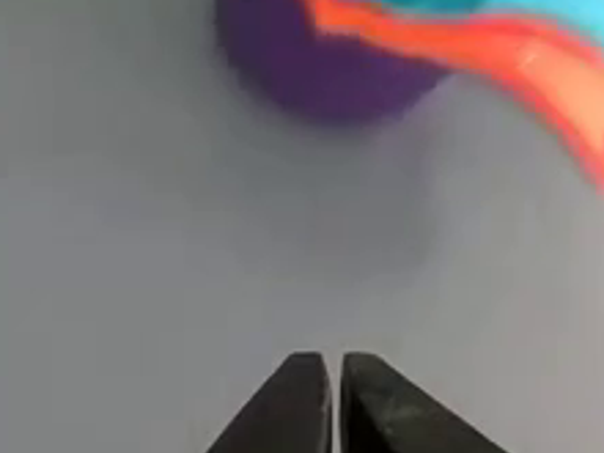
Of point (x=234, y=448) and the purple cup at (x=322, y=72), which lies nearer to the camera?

point (x=234, y=448)

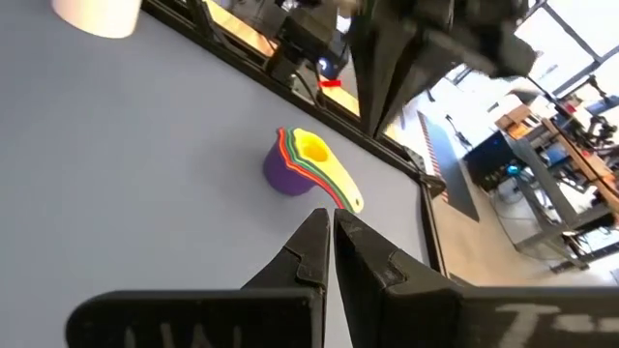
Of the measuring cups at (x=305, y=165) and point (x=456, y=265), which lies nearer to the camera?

the measuring cups at (x=305, y=165)

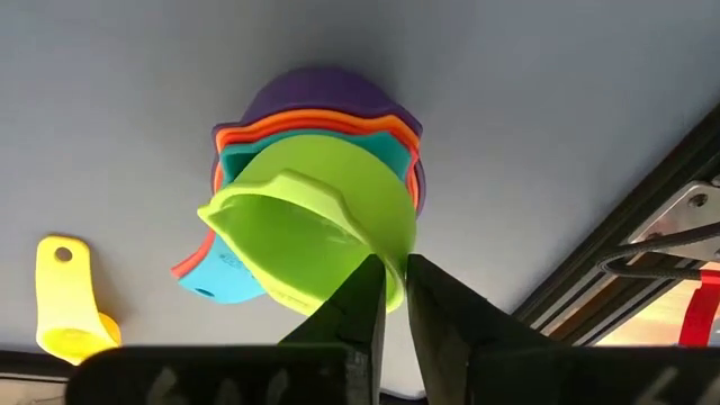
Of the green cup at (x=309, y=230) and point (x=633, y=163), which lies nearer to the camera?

the green cup at (x=309, y=230)

